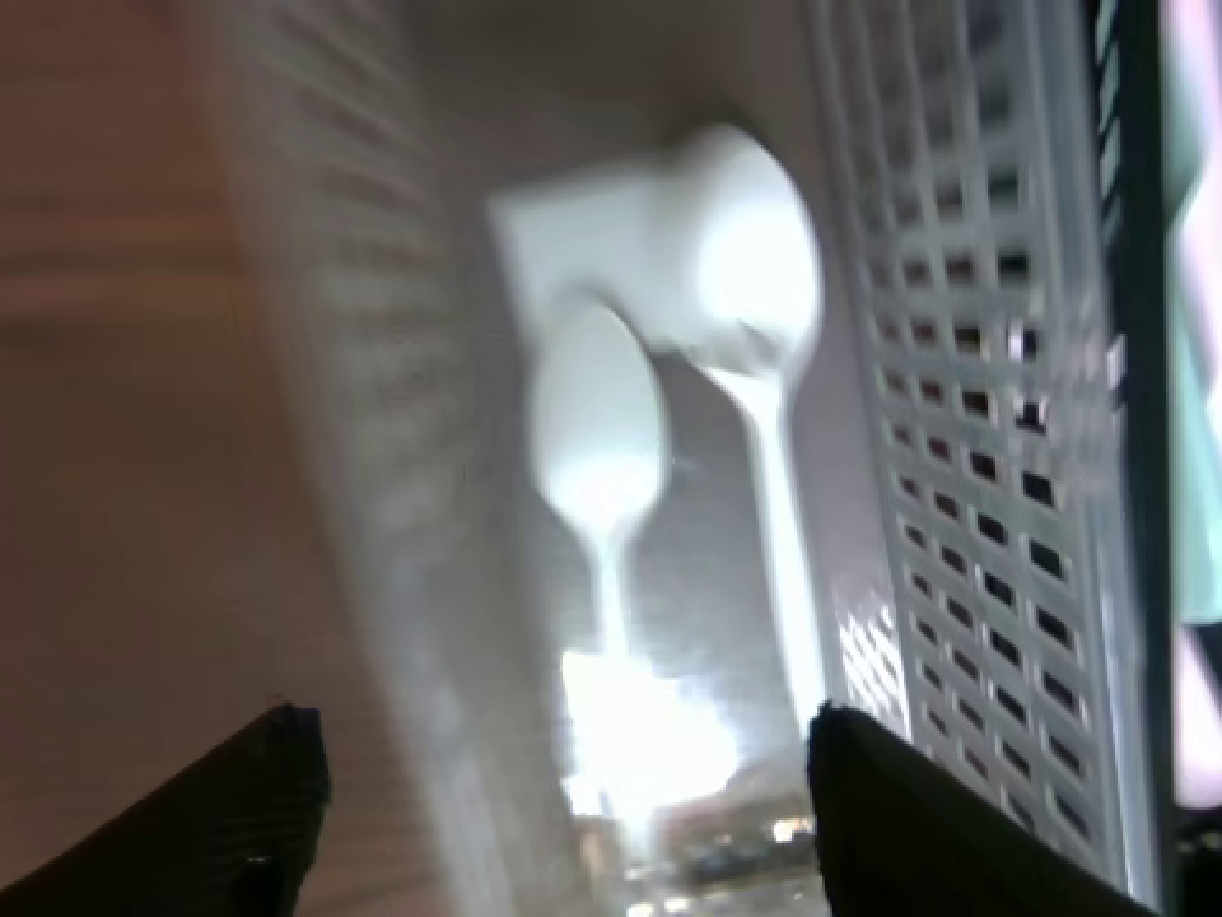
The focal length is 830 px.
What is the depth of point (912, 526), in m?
0.22
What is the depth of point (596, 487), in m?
0.24
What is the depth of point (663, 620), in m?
0.24
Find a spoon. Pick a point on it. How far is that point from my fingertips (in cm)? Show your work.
Where the fingertips would meet: pixel (547, 753), depth ≈ 9.5 cm
Spoon: pixel (596, 429), depth ≈ 23.2 cm
Ahead = object depth − fingertip depth = 23.2 − 9.5 = 13.7 cm
Right of the fingertips ≈ 1.2 cm
Down from the fingertips ≈ -4.3 cm
Total distance = √(ahead² + right² + down²) = √(13.7² + 1.2² + (-4.3)²) = 14.4 cm
